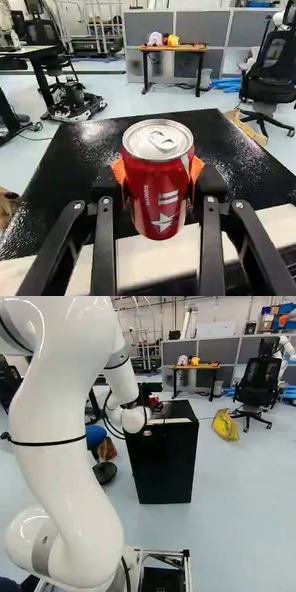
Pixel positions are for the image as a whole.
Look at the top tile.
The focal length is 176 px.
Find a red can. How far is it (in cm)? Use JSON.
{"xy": [159, 198], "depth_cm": 13.7}
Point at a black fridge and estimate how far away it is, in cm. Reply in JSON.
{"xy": [87, 155], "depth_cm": 35.9}
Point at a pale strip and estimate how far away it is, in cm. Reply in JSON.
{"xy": [281, 226], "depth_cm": 23.7}
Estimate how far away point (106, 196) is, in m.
0.127
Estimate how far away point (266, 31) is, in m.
2.149
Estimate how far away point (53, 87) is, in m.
2.780
